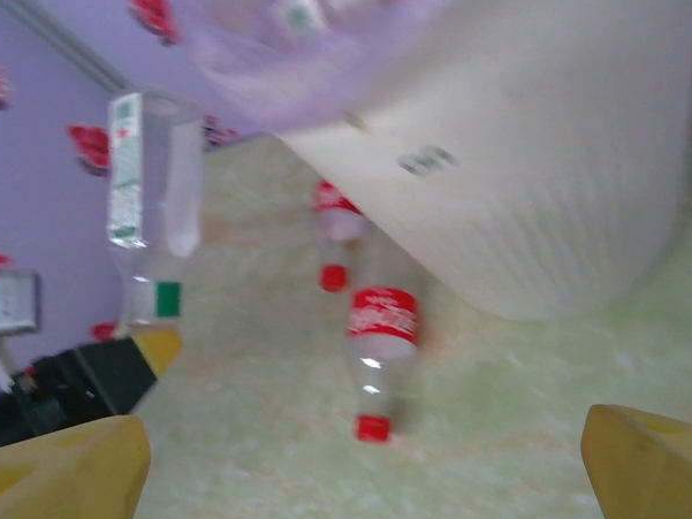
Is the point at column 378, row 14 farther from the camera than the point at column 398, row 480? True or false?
false
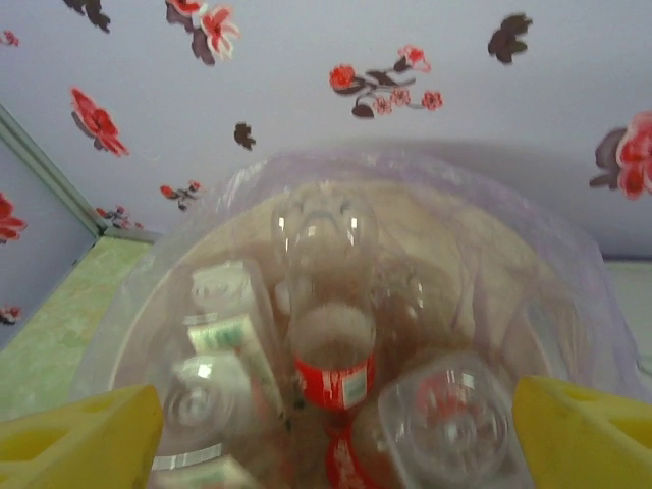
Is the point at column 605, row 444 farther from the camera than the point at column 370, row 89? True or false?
false
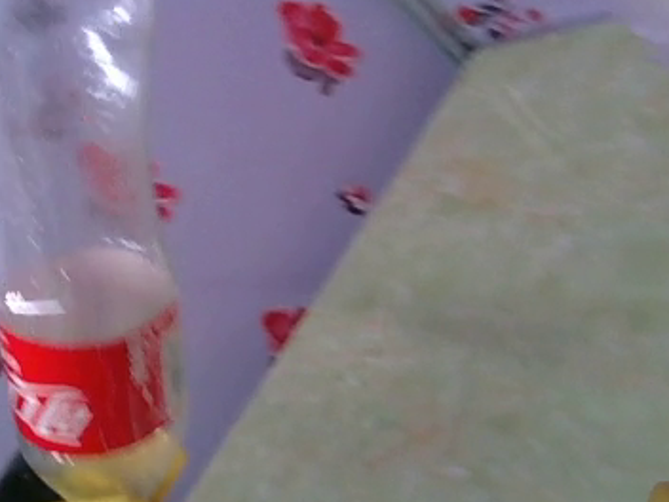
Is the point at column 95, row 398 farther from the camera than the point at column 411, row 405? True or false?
false
